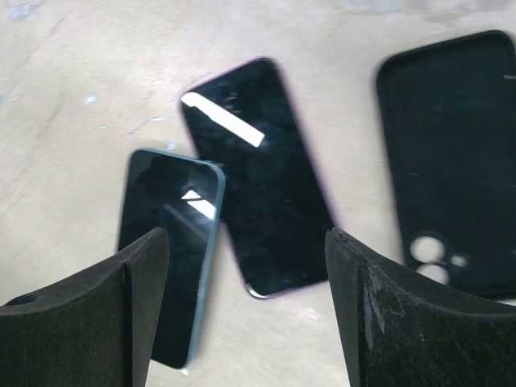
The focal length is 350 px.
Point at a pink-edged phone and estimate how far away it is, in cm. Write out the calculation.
Position in the image: (256, 177)
Endpoints: (224, 73), (300, 287)
Span in pixels = √((300 - 224)² + (287 - 73)²) = 227 px
Real span ≈ 14.4 cm
Depth = focal length · real span / span in pixels = 350 · 14.4 / 227 = 22.2 cm
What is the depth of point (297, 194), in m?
0.219
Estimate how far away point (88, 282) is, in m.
0.087
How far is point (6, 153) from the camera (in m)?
0.271
